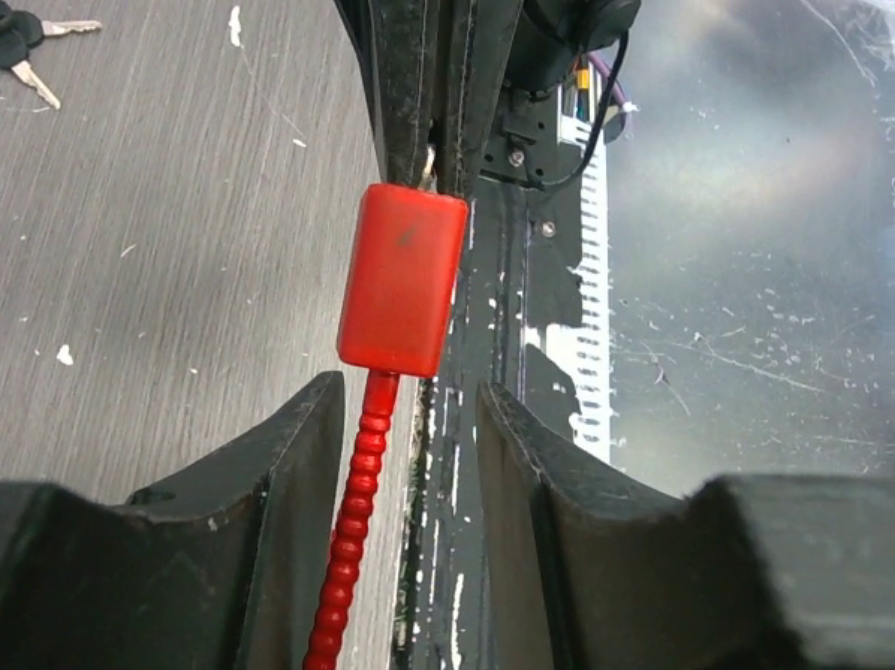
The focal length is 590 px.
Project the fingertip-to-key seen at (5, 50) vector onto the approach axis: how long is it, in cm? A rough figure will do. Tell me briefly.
The key seen at (5, 50): 24cm.

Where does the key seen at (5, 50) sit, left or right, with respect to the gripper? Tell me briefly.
Left for the key seen at (5, 50).

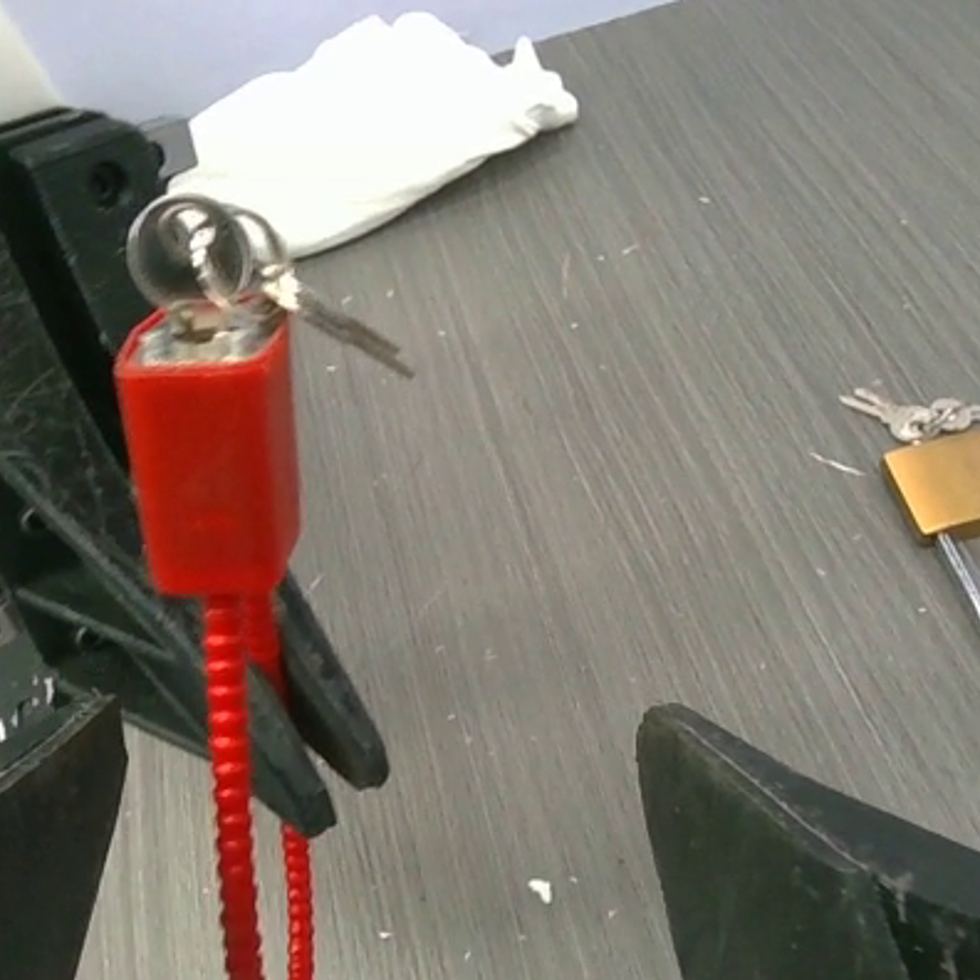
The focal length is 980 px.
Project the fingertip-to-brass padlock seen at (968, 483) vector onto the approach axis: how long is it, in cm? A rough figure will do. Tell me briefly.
The brass padlock seen at (968, 483): 22cm.

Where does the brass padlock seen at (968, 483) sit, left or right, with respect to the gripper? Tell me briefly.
Right for the brass padlock seen at (968, 483).

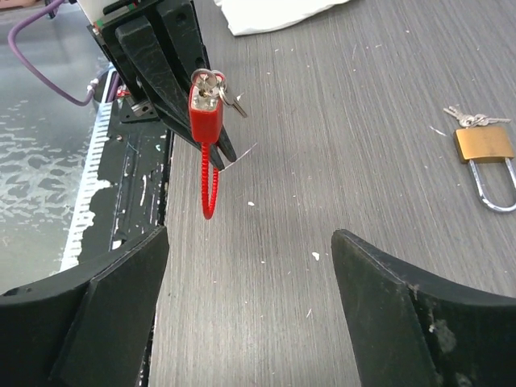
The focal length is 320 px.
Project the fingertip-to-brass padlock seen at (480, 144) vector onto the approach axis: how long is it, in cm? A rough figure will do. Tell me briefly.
The brass padlock seen at (480, 144): 22cm.

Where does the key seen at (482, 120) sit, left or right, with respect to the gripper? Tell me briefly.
Right for the key seen at (482, 120).

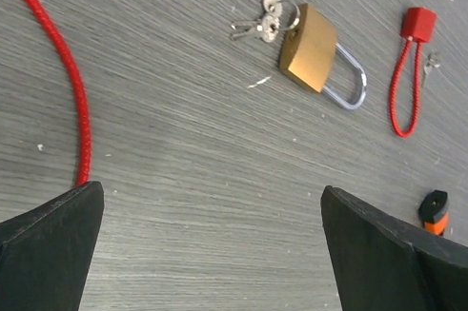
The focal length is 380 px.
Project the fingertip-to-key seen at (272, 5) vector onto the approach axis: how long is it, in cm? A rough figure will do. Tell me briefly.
The key seen at (272, 5): 18cm.

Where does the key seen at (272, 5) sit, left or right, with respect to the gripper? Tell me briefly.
Right for the key seen at (272, 5).

